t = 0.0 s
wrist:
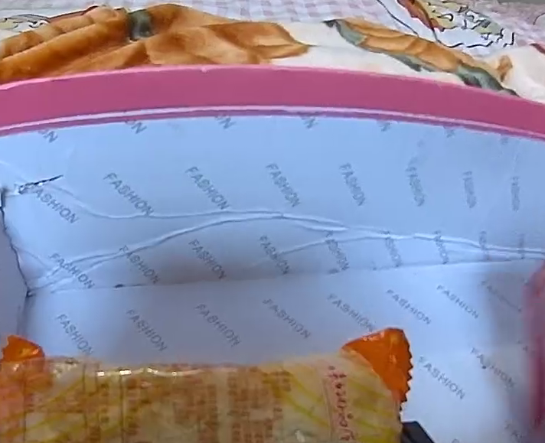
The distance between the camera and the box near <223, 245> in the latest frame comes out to 178 mm.
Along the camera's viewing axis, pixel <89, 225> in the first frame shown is 157 mm out.
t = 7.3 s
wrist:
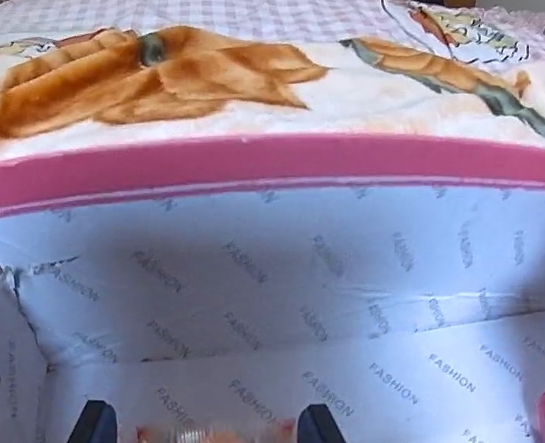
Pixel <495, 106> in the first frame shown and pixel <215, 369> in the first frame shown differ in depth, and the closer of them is pixel <215, 369> in the first frame shown.
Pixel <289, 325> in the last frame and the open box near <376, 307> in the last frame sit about 34 mm from each other.
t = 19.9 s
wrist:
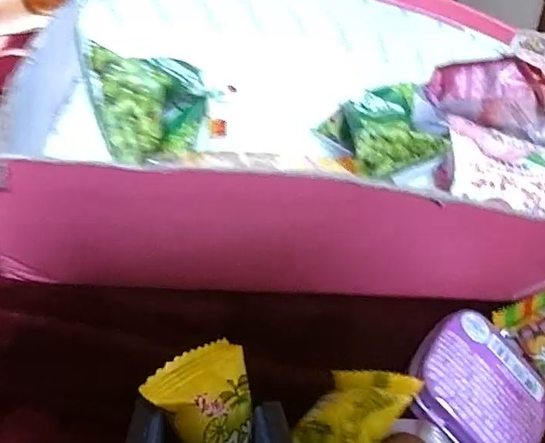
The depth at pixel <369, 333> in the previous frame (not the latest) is 179 mm.
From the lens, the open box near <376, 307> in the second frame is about 171 mm away.
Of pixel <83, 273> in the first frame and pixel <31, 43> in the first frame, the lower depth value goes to pixel <83, 273> in the first frame.
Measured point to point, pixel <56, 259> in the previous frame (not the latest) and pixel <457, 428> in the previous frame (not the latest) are 148 mm apart.
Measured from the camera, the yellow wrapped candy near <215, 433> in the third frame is 106 mm away.
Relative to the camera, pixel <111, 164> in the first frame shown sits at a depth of 142 mm.
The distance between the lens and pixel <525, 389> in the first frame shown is 162 mm.
